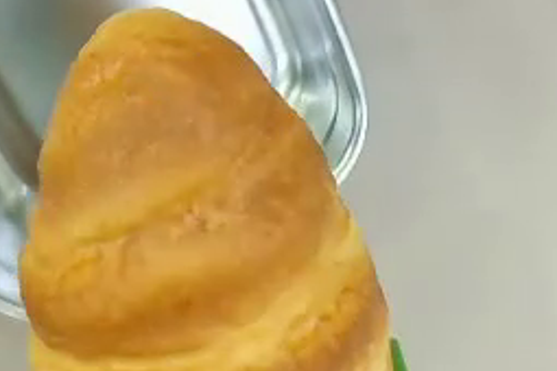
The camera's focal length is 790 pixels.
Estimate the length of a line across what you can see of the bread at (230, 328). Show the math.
Actual size ≈ 5.2 cm
Edges: (32, 353), (385, 310)
Apparent size = √((385 − 32)² + (353 − 310)²) = 356 px
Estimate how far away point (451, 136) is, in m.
0.288
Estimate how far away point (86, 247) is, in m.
0.105
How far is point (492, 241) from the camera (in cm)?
31.0
